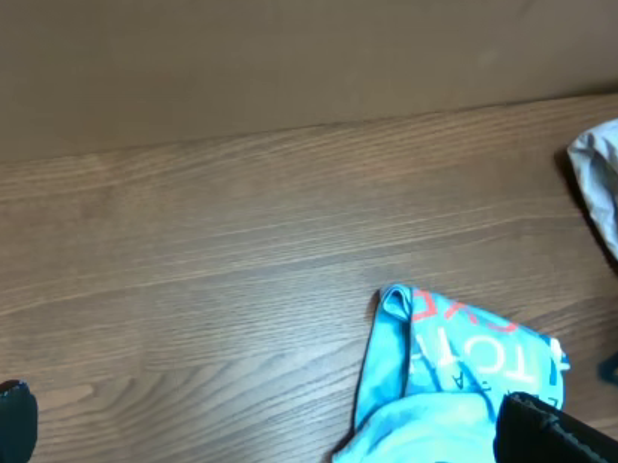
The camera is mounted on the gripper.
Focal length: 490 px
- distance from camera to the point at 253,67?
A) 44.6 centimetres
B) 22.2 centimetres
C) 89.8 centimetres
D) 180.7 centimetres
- A
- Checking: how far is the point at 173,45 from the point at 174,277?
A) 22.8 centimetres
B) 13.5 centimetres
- A
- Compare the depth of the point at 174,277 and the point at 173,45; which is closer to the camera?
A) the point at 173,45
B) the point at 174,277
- A
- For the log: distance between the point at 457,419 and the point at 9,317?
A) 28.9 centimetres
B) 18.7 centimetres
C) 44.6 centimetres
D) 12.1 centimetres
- C
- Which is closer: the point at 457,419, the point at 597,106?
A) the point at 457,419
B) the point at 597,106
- A
